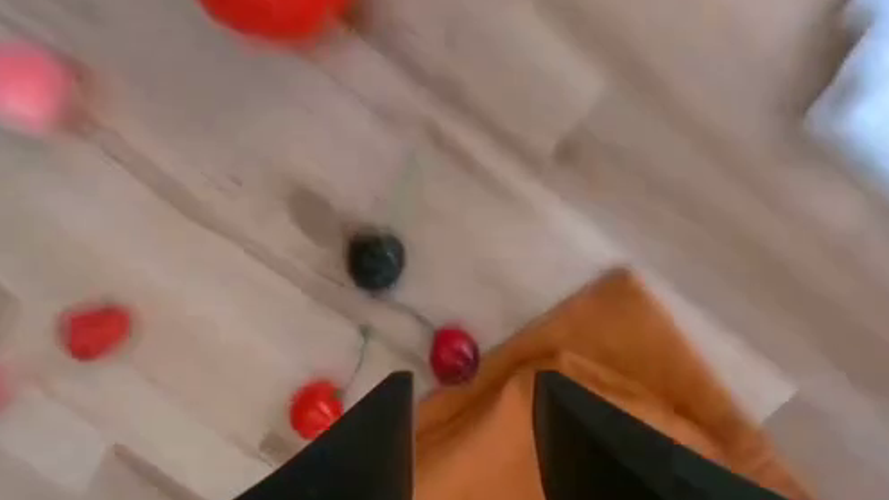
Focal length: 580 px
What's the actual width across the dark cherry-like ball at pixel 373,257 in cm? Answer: 2.2 cm
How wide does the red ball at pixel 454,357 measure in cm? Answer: 2.0 cm
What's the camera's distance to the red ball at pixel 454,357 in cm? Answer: 23.5 cm
